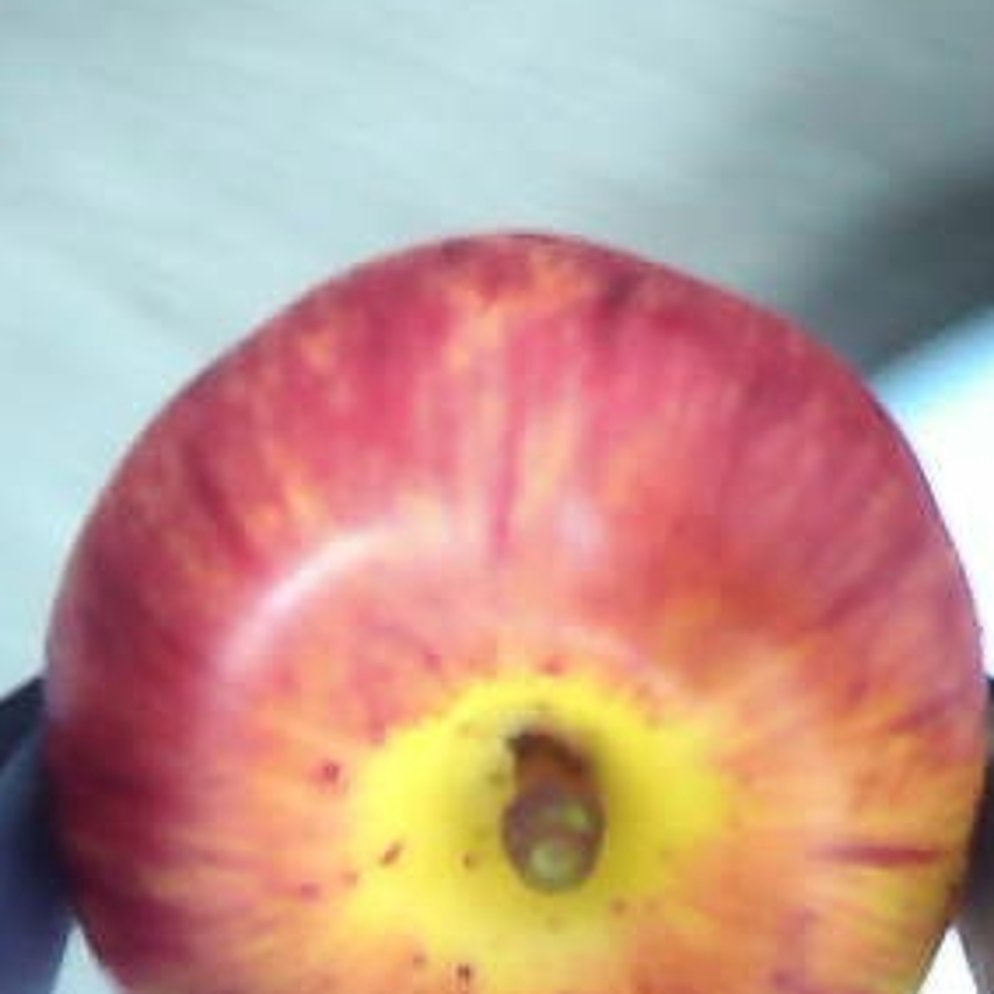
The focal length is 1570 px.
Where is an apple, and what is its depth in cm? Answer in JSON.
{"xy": [516, 684], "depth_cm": 10.0}
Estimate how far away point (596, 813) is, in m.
0.101
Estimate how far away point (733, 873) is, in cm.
10.2
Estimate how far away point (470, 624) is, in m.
0.100
